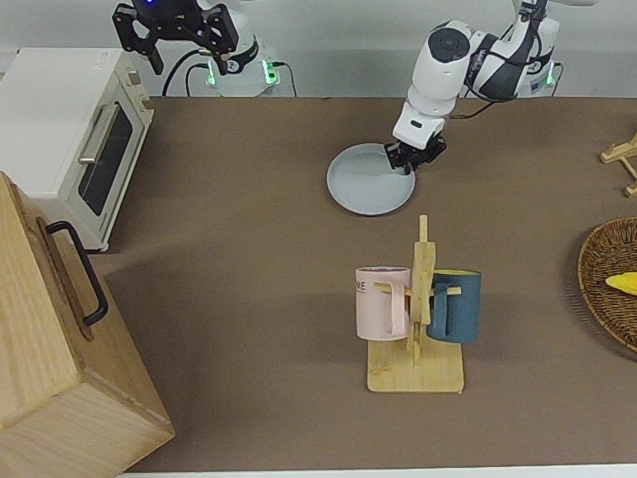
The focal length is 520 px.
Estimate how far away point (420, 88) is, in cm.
87.8
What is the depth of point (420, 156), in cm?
105.8
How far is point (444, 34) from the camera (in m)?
0.841
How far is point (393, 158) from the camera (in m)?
1.042
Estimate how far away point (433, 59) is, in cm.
82.9
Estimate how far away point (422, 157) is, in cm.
106.3
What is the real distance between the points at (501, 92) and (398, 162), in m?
0.264
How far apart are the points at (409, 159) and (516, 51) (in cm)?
30.1
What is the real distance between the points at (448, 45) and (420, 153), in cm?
26.9
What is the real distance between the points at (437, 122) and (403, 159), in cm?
17.5
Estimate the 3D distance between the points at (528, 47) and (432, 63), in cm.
18.2
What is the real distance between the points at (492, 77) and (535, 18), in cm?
11.7
